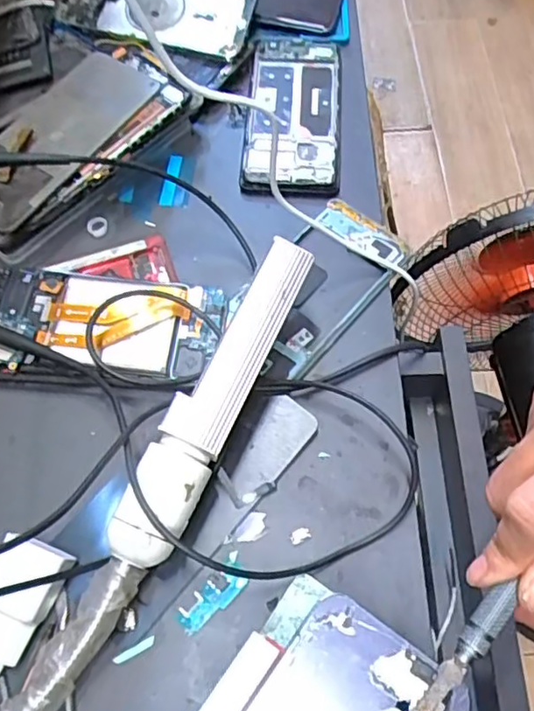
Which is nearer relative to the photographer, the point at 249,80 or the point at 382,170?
the point at 249,80

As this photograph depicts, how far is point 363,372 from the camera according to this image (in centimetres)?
39.3

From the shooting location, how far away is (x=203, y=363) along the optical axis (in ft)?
1.284

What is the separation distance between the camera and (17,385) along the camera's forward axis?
0.394 m

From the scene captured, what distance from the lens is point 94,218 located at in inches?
17.83

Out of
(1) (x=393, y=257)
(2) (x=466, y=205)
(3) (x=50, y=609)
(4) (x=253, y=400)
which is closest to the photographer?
(3) (x=50, y=609)

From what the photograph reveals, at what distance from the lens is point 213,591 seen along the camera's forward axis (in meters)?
0.338

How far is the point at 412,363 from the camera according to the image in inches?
16.53

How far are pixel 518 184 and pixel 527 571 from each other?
1.380 metres

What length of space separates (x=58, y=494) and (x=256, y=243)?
21.3 cm

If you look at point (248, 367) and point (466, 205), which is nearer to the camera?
point (248, 367)

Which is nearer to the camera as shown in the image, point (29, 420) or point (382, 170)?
point (29, 420)

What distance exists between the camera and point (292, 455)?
37.0 cm

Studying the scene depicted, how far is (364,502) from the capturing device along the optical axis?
359 mm

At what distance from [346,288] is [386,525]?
162 millimetres

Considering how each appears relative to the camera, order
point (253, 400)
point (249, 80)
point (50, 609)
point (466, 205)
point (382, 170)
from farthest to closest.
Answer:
point (466, 205) > point (382, 170) > point (249, 80) > point (253, 400) > point (50, 609)

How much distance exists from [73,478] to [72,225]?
0.183 meters

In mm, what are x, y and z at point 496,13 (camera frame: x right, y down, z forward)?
(646, -960, 1706)

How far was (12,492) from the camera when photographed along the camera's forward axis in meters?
0.376

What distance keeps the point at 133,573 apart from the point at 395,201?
1302 millimetres

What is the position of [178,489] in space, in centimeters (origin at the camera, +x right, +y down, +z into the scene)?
(-4.5, 6.9, 32.1)

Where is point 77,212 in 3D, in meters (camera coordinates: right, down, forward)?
(-0.134, -0.102, 0.452)

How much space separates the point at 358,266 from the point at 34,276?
217mm
